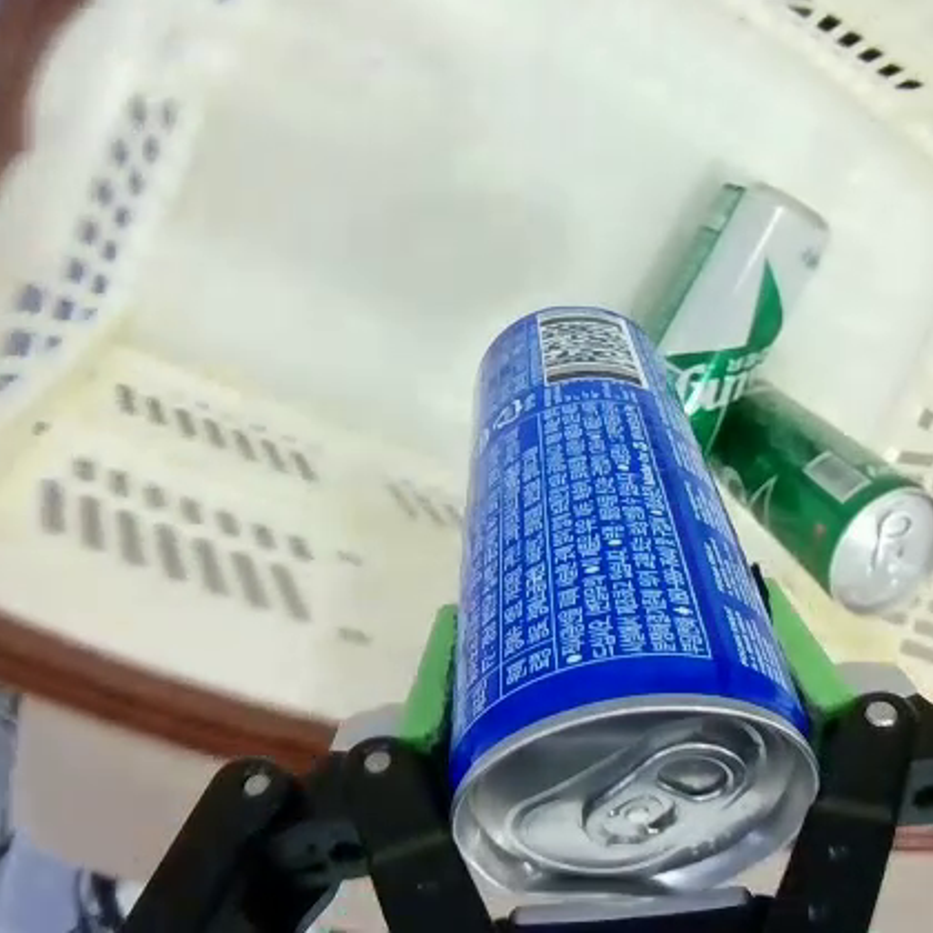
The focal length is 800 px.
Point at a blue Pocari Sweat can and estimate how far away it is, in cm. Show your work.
Pixel: (605, 534)
Endpoints: (458, 603), (765, 603)
Span in pixels = 765 - 458 = 307 px
True span ≈ 4.7 cm
Distance = focal length * true span / span in pixels = 800 * 4.7 / 307 = 12.2 cm
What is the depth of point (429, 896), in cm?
7.9
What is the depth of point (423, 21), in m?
0.286
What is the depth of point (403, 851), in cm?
8.4
